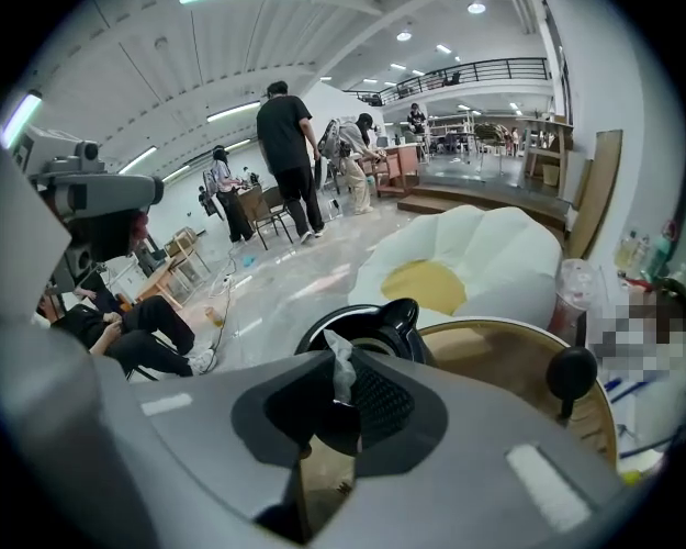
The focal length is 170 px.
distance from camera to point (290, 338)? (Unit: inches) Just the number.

35.8

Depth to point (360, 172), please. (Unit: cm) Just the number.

185.7

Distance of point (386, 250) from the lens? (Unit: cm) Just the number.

95.5

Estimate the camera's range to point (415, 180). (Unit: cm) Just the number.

208.7

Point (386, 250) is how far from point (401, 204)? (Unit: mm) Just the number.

1300

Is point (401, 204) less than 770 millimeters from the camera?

no

